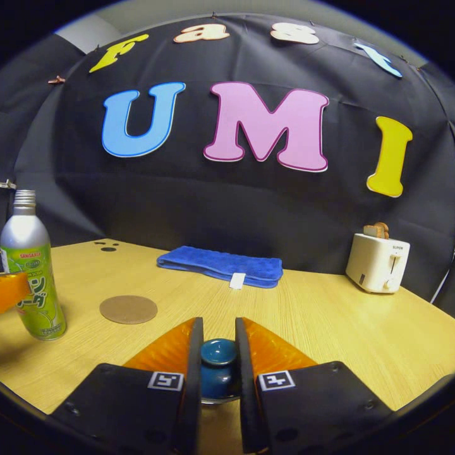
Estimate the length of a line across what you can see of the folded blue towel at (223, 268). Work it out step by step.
Real size ≈ 37.6 cm
Edge pixels: (156, 260), (281, 276)
Apparent size = √((281 − 156)² + (276 − 260)²) = 126 px
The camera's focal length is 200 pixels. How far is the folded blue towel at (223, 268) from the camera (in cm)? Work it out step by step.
Depth = focal length × real size / apparent size = 200 × 37.6 / 126 = 59.7 cm
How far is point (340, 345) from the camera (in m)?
0.23
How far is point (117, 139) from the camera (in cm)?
59.8
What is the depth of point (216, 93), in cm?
51.6
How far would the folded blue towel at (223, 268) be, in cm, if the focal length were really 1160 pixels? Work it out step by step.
Depth = focal length × real size / apparent size = 1160 × 37.6 / 126 = 346.2 cm
